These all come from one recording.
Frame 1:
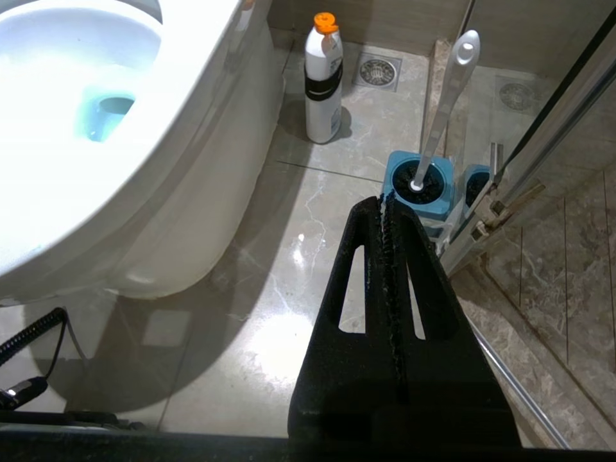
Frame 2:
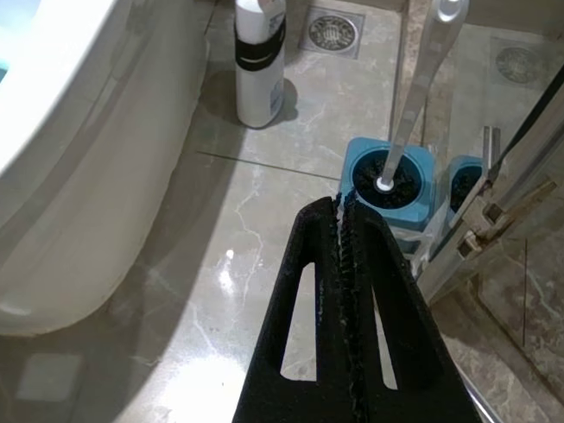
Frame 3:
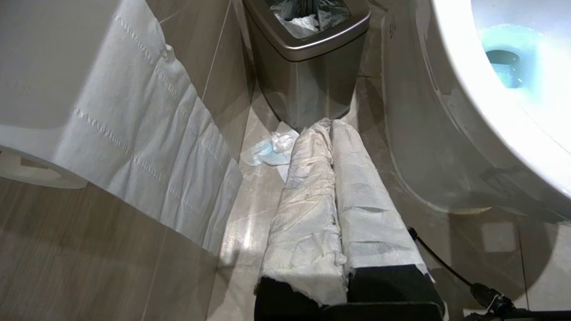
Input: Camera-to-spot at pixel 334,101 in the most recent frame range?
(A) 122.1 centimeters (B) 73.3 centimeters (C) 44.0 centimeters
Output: (B) 73.3 centimeters
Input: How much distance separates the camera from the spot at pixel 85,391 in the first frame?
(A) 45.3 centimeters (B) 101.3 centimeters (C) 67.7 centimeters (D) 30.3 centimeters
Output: (C) 67.7 centimeters
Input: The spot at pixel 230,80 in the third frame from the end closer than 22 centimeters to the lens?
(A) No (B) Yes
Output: (A) No
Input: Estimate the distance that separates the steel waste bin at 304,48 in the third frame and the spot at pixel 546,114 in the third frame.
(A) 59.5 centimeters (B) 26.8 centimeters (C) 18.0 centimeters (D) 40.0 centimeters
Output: (D) 40.0 centimeters
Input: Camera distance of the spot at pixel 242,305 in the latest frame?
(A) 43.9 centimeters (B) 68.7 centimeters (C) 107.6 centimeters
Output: (B) 68.7 centimeters
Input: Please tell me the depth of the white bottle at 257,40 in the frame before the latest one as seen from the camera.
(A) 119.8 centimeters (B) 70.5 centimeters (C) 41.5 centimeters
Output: (B) 70.5 centimeters
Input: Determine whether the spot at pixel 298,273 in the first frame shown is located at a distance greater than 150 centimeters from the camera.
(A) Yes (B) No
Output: (B) No
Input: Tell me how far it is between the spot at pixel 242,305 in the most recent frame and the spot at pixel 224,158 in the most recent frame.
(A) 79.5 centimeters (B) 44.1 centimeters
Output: (B) 44.1 centimeters
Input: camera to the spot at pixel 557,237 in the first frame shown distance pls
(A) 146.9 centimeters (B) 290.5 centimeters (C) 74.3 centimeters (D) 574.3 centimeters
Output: (C) 74.3 centimeters
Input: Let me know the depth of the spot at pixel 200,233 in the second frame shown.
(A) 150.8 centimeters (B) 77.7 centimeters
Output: (B) 77.7 centimeters
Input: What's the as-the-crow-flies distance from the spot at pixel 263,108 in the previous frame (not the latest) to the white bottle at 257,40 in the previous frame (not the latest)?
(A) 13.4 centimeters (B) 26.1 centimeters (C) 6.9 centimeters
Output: (A) 13.4 centimeters
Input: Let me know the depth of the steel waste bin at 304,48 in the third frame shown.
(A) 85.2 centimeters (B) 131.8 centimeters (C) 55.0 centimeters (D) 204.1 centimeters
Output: (C) 55.0 centimeters
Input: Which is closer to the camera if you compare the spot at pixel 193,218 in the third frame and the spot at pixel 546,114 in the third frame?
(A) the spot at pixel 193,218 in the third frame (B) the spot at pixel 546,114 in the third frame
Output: (A) the spot at pixel 193,218 in the third frame
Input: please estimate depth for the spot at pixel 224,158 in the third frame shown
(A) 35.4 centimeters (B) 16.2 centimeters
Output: (A) 35.4 centimeters
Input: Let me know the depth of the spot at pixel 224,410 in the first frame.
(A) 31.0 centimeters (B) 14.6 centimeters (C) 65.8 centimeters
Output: (C) 65.8 centimeters
